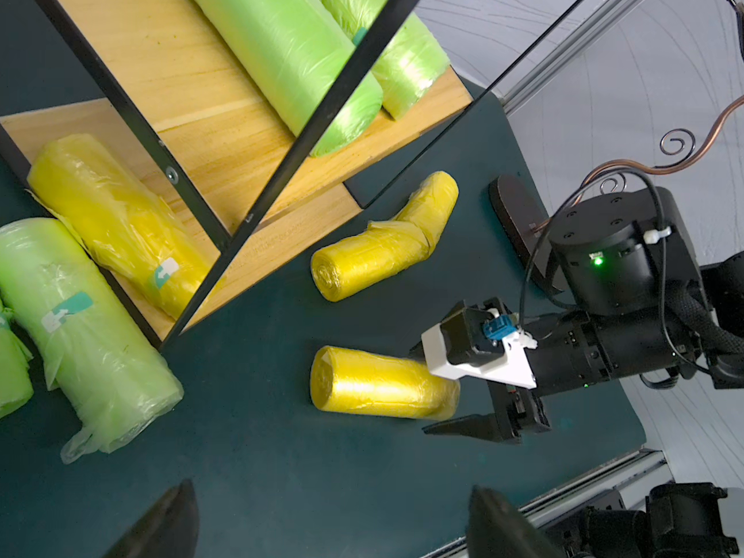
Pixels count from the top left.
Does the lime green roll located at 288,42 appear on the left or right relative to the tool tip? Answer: left
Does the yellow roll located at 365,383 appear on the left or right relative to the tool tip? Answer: right
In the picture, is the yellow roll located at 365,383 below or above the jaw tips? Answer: above
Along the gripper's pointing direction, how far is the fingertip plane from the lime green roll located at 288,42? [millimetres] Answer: 141 mm
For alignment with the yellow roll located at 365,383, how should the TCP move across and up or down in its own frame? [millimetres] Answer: 26 mm right, then 121 mm down
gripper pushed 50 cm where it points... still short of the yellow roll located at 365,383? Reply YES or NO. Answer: NO
